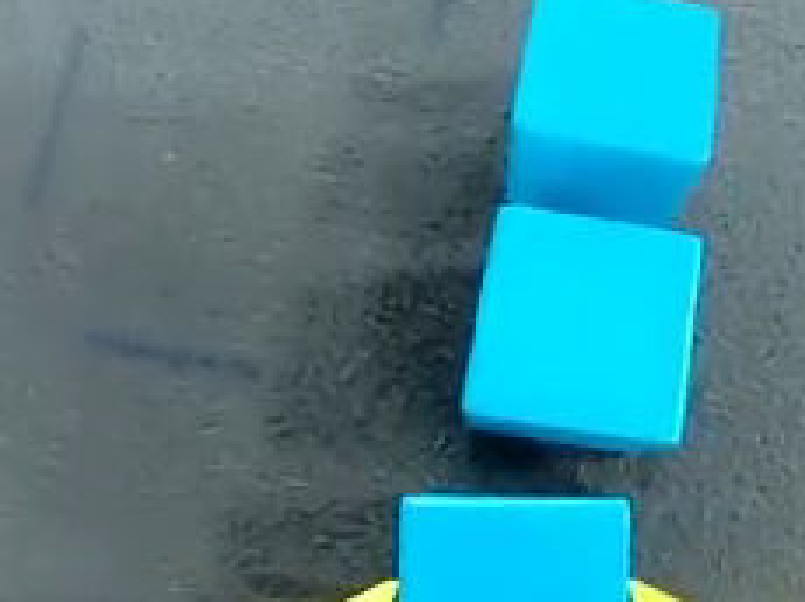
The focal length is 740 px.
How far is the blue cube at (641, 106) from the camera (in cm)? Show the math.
True size ≈ 3.1 cm
Opposite edges: (519, 87), (716, 119)
Size in pixels = √((716 - 519)² + (119 - 87)²) = 200 px
Depth = focal length × true size / size in pixels = 740 × 3.1 / 200 = 11.5 cm
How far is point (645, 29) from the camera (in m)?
0.111
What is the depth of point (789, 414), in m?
0.128
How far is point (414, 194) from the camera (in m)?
0.135
